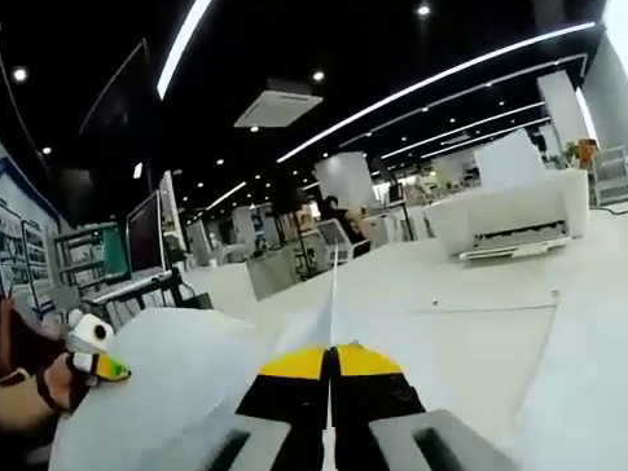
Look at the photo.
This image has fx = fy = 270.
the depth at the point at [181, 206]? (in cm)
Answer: 511.7cm
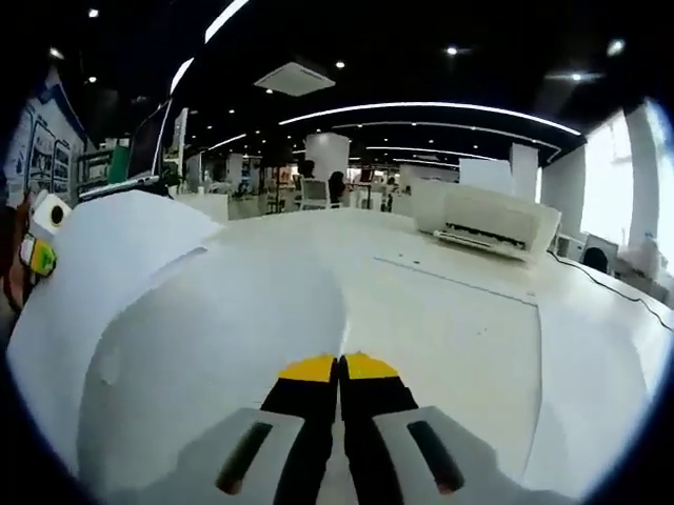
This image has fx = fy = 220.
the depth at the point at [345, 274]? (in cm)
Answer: 28.0cm
